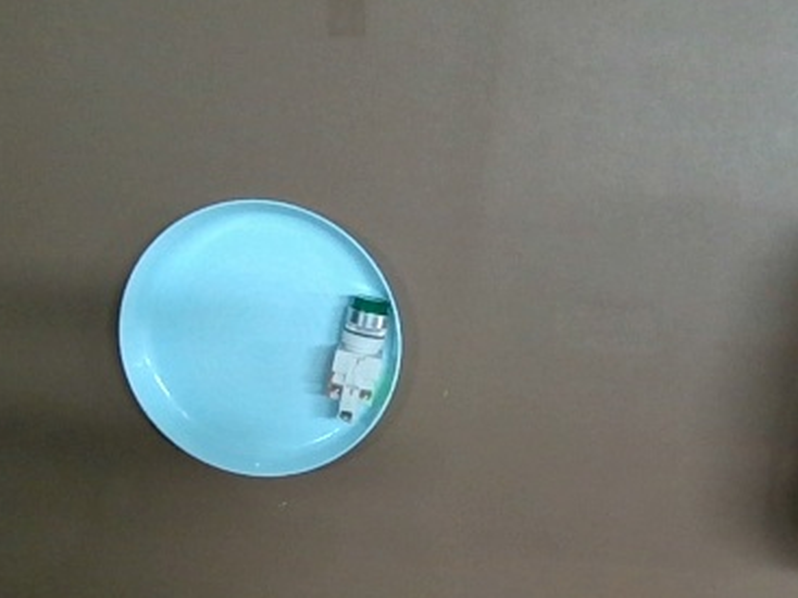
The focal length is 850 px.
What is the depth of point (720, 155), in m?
0.544
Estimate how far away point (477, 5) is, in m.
0.520
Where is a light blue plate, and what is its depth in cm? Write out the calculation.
Pixel: (238, 294)
Edge pixels: (120, 338), (399, 338)
Size in the image = 399 - 120 = 279 px
True size ≈ 18.5 cm
Distance = focal length × true size / size in the image = 850 × 18.5 / 279 = 56.4 cm
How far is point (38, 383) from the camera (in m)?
0.575
